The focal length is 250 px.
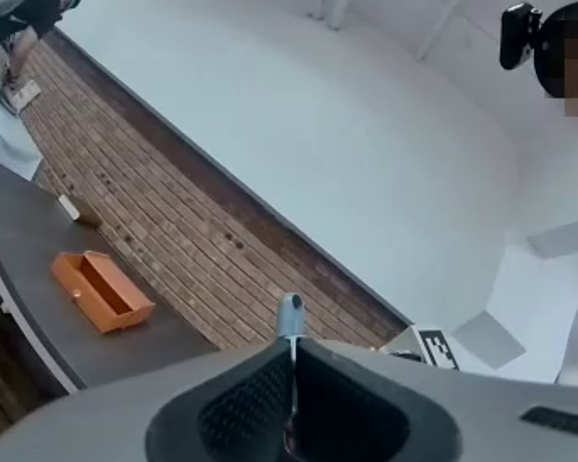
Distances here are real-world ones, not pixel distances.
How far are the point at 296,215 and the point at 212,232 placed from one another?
0.430 metres

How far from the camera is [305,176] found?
121.3cm

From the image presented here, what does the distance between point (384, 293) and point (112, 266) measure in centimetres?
110.0

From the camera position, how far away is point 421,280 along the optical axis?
1.154m

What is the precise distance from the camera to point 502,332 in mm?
936

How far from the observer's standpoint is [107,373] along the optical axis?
422 mm

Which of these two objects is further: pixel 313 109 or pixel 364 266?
pixel 313 109

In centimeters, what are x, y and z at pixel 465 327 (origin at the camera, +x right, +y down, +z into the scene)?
(81.9, 45.6, 102.1)

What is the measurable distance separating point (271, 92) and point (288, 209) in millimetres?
699

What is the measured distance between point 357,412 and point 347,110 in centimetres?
150.1

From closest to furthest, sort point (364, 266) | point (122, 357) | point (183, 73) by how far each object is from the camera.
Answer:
point (122, 357) < point (364, 266) < point (183, 73)

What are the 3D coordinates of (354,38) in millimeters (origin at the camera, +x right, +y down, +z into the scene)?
(471, -1378, 1526)

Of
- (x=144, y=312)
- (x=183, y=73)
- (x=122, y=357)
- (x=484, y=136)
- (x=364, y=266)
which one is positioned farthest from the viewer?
(x=484, y=136)

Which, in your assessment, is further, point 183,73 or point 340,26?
point 340,26

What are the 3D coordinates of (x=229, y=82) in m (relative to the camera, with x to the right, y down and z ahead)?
(-0.343, -0.849, 1.303)

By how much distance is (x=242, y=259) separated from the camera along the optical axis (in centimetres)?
122.6

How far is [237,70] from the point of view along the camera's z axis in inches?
52.39

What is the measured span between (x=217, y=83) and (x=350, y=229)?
1090 millimetres

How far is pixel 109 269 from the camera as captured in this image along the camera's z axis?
2.309 ft

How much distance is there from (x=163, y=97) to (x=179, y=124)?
236 mm

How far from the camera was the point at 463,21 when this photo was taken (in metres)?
1.171

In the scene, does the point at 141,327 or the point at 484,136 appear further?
the point at 484,136

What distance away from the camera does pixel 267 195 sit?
3.844 feet
